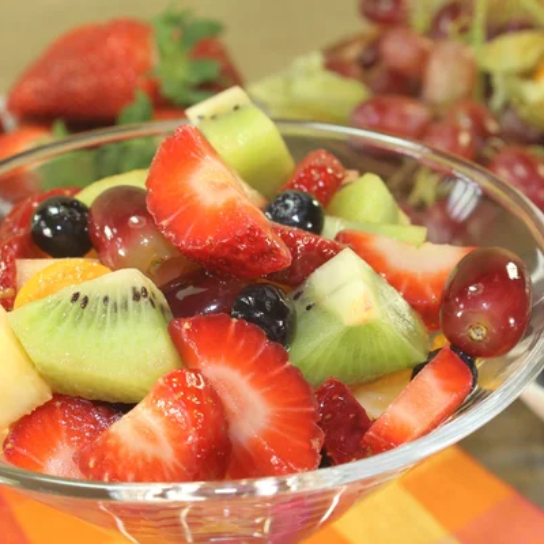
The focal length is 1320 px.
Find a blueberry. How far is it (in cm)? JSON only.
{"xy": [267, 310], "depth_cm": 27.4}
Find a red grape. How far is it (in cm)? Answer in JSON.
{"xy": [486, 302], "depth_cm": 28.3}
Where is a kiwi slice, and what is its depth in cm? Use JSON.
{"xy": [99, 337], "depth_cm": 27.2}
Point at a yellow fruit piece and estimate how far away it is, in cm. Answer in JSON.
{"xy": [59, 279], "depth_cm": 29.1}
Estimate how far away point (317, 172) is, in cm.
32.4
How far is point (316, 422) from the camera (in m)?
0.261
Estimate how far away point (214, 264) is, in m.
0.285
